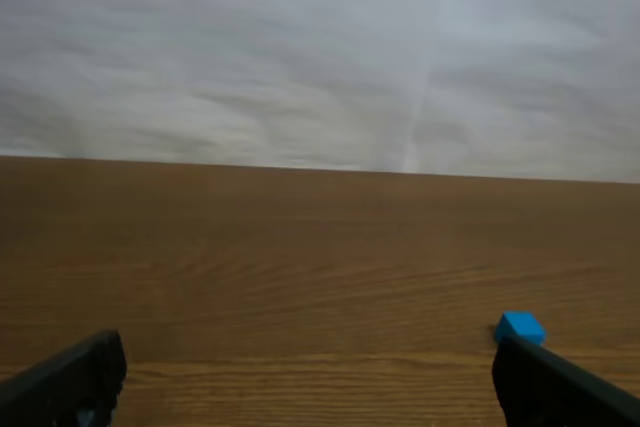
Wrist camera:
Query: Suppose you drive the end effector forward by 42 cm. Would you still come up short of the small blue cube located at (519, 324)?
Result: Nope
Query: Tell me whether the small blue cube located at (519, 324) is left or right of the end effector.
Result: I'm going with right.
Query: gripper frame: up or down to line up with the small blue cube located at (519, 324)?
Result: It's down in the gripper's frame.
